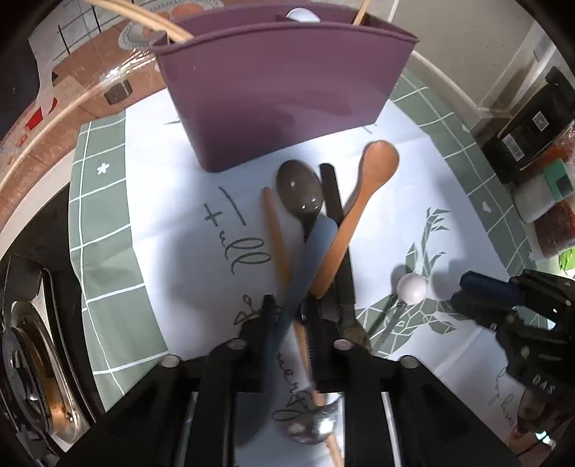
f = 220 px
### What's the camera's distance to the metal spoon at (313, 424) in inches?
4.2

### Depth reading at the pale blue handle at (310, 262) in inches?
5.1

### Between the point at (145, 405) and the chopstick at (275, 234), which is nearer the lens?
point at (145, 405)

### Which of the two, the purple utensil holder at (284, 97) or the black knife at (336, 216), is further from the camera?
black knife

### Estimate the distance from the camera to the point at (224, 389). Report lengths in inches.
2.2

